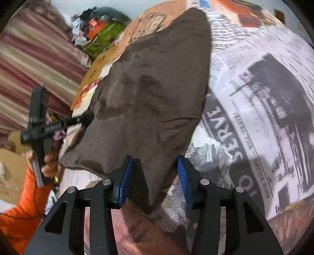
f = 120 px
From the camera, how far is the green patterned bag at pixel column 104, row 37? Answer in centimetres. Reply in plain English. Approximately 101 cm.
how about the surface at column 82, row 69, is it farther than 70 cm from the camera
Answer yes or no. yes
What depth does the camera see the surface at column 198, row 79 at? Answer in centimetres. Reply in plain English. Approximately 13 cm.
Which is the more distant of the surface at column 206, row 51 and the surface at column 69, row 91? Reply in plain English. Probably the surface at column 69, row 91.
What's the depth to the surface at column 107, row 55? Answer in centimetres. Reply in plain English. Estimated at 64 cm.
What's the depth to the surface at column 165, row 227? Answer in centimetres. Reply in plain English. About 8 cm.
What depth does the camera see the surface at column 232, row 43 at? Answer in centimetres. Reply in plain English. 11 cm, roughly.
